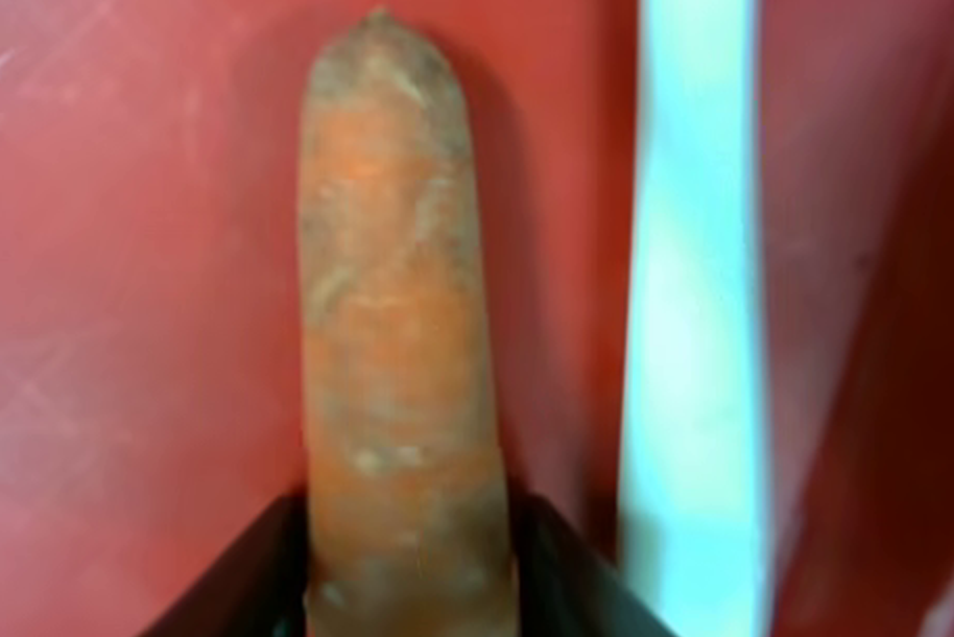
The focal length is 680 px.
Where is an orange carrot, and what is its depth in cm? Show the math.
Pixel: (412, 587)
Edges: (303, 340), (487, 336)
Span in pixels = sqrt((487 - 303)**2 + (340 - 336)**2) = 184 px
Physical span ~ 2.1 cm
Distance = focal length * physical span / span in pixels = 680 * 2.1 / 184 = 7.8 cm
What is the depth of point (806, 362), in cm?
8.9
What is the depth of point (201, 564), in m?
0.099
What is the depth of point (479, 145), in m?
0.079
